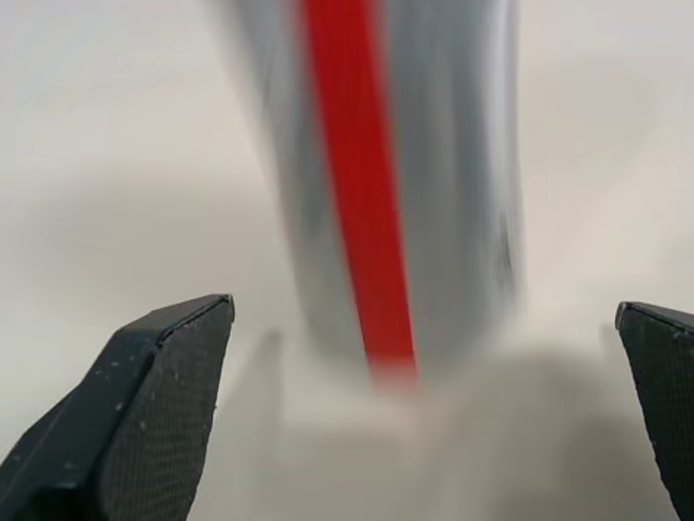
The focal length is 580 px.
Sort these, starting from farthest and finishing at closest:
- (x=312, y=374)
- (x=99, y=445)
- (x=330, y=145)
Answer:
1. (x=312, y=374)
2. (x=330, y=145)
3. (x=99, y=445)

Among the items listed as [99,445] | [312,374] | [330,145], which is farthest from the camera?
[312,374]

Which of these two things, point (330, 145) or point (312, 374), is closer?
point (330, 145)

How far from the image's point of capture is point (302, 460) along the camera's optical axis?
11.5 cm

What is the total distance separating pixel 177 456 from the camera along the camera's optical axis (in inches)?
3.01

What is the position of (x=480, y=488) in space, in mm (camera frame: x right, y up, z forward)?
(24, -42, 102)

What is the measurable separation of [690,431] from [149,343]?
0.240 feet

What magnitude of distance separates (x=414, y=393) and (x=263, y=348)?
0.037 meters

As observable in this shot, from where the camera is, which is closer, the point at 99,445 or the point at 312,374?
the point at 99,445

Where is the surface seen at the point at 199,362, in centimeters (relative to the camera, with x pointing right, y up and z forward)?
(-2.2, -1.5, 8.7)

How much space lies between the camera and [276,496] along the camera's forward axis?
111 mm

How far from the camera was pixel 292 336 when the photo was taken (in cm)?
13.4

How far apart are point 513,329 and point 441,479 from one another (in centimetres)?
3.6

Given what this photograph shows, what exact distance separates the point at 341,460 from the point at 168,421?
49 millimetres

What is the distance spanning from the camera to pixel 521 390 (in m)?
0.113

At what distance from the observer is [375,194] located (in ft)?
0.287

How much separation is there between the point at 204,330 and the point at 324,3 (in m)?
0.050

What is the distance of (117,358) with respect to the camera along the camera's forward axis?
2.84 inches

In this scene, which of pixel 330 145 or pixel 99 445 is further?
pixel 330 145

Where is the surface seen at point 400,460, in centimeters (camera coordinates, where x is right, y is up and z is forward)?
(1.0, -3.9, 11.1)

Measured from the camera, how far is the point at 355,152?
84 millimetres

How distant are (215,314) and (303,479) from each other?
4.0cm

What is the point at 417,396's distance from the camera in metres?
0.119
